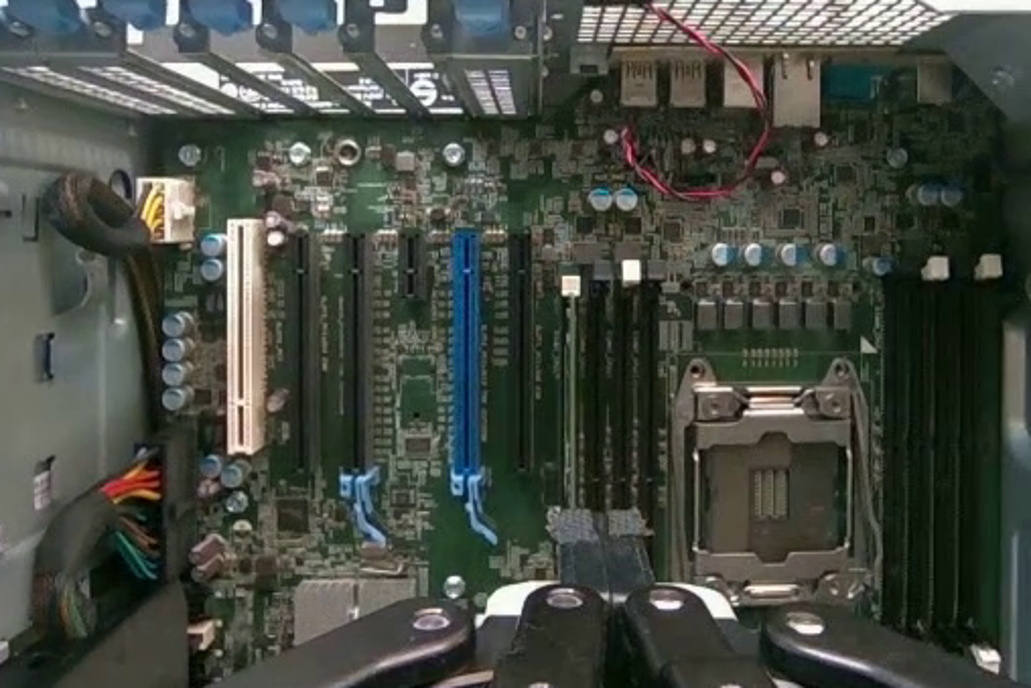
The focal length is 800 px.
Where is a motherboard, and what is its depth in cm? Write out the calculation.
Position in the image: (445, 329)
Endpoints: (173, 394), (883, 320)
Span in the image = sqrt((883 - 173)^2 + (394 - 320)^2) = 714 px
True span ≈ 27.1 cm
Distance = focal length * true span / span in the image = 800 * 27.1 / 714 = 30.4 cm
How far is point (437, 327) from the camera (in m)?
0.31
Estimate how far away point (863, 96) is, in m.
0.31
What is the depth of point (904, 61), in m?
0.29
